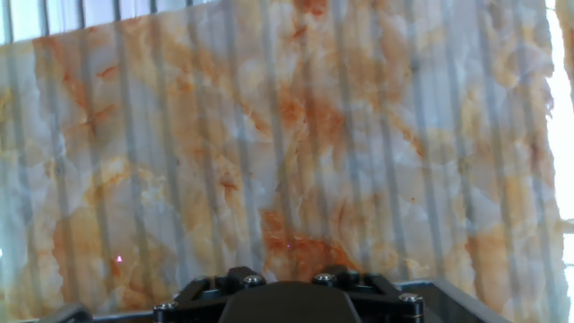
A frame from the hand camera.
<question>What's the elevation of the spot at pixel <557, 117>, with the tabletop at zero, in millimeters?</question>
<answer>0 millimetres</answer>
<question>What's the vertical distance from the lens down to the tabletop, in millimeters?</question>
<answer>450 millimetres</answer>
